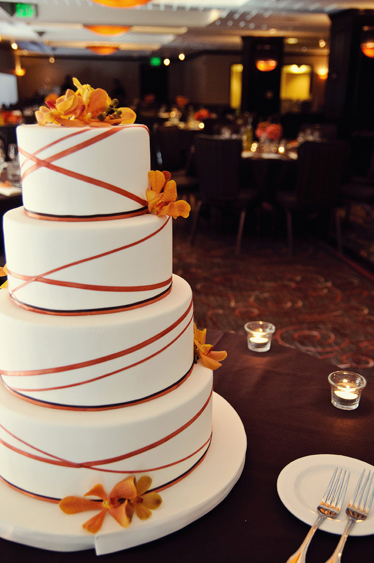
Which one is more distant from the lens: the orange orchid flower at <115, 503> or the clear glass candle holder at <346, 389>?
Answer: the clear glass candle holder
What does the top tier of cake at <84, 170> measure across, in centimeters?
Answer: about 14.5 cm
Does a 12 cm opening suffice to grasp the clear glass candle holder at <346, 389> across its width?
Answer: yes
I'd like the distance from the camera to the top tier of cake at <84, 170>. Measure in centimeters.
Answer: about 84.6 cm
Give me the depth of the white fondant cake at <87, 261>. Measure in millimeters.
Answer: about 853 mm
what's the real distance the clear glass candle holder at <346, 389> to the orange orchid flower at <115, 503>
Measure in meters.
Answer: about 0.407 m
